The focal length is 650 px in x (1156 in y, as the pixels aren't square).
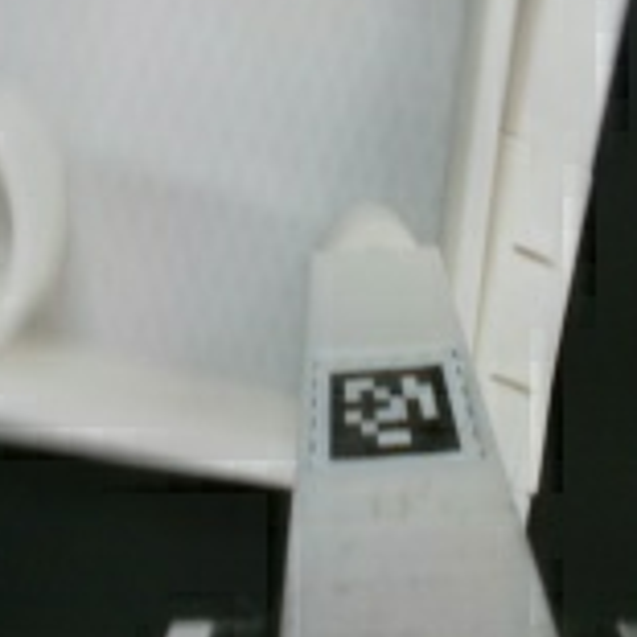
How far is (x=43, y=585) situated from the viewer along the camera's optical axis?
20.5 cm

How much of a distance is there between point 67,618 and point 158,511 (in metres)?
0.03

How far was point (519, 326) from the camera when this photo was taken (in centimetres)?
16.6

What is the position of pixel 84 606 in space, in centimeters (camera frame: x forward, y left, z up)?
(20.5, 7.1, -4.9)

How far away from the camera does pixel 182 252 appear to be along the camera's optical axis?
19.1 centimetres

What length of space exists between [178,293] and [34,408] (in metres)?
0.04

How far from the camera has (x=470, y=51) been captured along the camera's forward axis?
0.571 feet

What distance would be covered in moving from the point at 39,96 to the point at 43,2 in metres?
0.01

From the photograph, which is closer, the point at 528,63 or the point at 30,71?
the point at 528,63

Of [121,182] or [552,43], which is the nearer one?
[552,43]

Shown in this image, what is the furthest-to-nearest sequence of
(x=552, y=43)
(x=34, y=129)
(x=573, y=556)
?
(x=573, y=556) → (x=34, y=129) → (x=552, y=43)

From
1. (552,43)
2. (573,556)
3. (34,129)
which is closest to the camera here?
(552,43)

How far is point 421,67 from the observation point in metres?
0.18

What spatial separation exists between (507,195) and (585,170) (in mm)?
20

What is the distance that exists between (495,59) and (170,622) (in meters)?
0.14

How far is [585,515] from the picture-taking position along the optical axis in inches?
7.93

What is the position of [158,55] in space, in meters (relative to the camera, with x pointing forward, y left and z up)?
(0.185, 0.044, 0.041)

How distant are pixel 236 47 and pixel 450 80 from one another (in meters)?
0.06

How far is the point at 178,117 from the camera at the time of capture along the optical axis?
18.7cm

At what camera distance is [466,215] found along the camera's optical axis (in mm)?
165

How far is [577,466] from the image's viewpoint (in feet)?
0.66

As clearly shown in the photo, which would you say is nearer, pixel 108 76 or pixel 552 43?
pixel 552 43

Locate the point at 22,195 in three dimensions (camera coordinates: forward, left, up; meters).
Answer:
(0.164, 0.071, 0.017)
